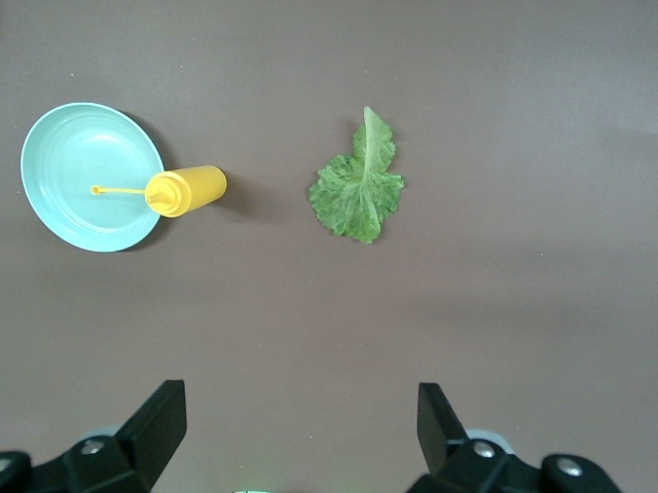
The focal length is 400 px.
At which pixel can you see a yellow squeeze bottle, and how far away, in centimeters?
(190, 189), 42.1 centimeters

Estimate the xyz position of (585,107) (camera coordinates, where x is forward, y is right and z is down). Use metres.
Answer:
(0.501, 0.323, -0.180)

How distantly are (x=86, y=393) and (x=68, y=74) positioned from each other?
486 mm

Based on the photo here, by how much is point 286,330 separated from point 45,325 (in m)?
0.378

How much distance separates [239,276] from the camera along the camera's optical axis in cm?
58.0

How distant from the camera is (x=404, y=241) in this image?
556mm

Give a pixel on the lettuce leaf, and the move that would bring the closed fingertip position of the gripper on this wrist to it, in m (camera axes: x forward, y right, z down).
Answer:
[359, 191], offset (0.363, 0.047, -0.135)

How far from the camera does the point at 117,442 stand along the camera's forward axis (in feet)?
0.367

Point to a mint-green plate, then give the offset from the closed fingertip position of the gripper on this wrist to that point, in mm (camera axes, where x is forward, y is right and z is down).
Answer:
[62, 165], offset (380, -361, -174)

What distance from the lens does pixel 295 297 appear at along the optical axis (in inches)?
22.98

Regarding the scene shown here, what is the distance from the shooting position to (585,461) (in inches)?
3.80

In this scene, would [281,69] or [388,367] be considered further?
[388,367]

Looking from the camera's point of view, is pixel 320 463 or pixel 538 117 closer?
pixel 538 117

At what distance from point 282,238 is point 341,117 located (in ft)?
0.602

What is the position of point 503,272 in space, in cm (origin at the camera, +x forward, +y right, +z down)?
(55.9, 24.2, 3.4)

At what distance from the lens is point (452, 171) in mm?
528

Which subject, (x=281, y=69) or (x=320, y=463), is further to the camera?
(x=320, y=463)

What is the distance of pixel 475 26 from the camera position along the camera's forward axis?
0.484 meters

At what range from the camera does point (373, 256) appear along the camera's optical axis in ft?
1.846

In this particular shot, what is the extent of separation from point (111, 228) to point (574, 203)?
2.101ft
